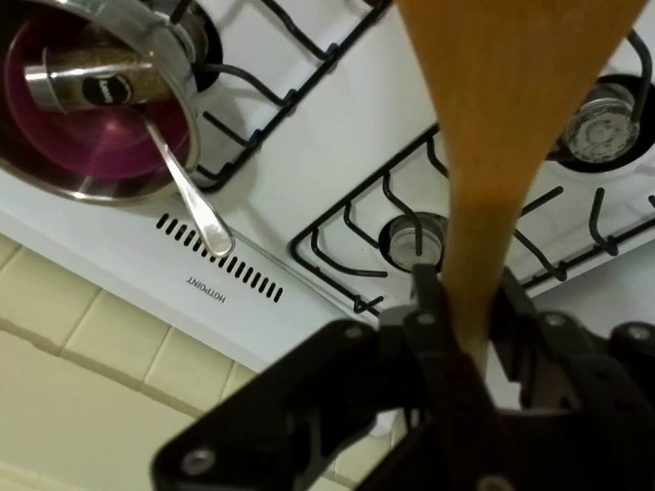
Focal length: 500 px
Q1. ok so the spice jar at pixel <105, 82> and the bowl at pixel <88, 195>, which one is further away from the camera in this shot
Tell me briefly.
A1. The bowl, I'd say.

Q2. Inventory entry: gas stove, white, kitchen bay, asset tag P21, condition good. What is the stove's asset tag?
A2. The stove's asset tag is P21.

Q3. Along the viewing direction, how far away is the metal spoon at pixel <192, 203>? A rough figure will do. Tell me briefly.
A3. Approximately 389 mm.

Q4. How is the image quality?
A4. The image is somewhat soft, with the gripper and nearby utensil blurred and a bright glare inside the pot.

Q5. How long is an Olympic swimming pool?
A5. An Olympic swimming pool is 50 metres long.

Q6. From the camera's point of view, which is nearer: point <158, 303> or point <443, 99>? Answer in a sentence.
A6. It looks like point <443, 99> is nearer.

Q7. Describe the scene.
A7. A black gripper holds a wooden utensil above a white gas stove with black grates. A metal pot on the stove holds a pink bowl-like item, a small jar and a metal spoon. Pale yellow tiles line the wall behind the stove.

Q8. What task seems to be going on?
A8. The gripper is holding a wooden utensil over a stove, perhaps to move it or use it for cooking.

